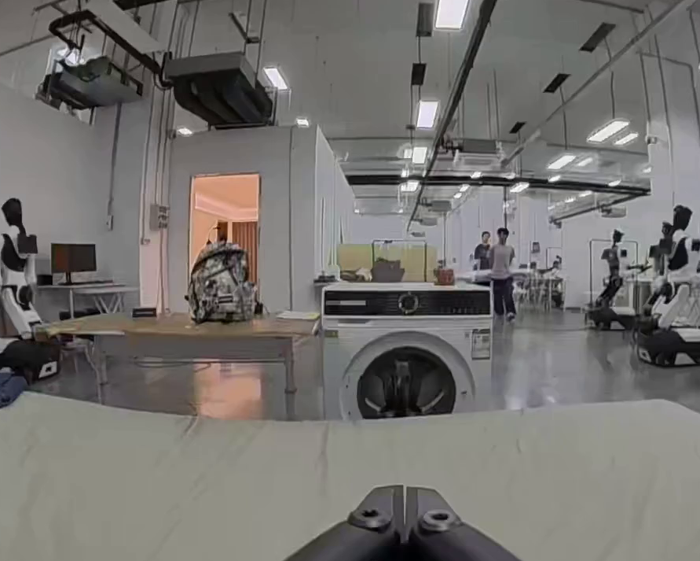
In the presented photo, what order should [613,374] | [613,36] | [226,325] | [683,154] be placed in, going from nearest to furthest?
[226,325], [613,374], [683,154], [613,36]

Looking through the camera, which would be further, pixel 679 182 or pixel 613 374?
pixel 679 182

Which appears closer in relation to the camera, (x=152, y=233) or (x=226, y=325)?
(x=226, y=325)

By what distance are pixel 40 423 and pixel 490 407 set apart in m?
1.382

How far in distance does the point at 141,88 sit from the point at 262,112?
188.3cm

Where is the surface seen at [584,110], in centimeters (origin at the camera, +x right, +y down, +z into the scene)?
(437.2, -329.7, 733.4)

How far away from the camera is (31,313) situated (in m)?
3.362

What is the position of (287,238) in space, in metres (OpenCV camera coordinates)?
(-0.925, -0.628, 6.586)

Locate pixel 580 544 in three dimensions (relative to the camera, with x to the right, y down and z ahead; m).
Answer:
(0.274, 0.323, 0.431)

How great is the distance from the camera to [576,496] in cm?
54.7

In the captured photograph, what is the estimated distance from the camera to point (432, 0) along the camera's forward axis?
6211 mm

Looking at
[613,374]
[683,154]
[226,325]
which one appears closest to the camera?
[226,325]

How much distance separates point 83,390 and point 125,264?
10.217 ft

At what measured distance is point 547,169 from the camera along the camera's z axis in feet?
24.860

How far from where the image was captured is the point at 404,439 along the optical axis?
0.845 meters

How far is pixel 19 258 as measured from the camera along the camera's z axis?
325.3 centimetres

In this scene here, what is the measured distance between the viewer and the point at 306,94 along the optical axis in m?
8.634

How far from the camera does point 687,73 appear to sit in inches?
202.49

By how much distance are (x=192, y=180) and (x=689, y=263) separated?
22.036 ft

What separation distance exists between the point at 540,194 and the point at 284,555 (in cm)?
799.1

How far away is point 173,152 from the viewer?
668.6cm

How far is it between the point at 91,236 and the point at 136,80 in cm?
229.0

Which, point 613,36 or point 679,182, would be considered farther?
point 613,36
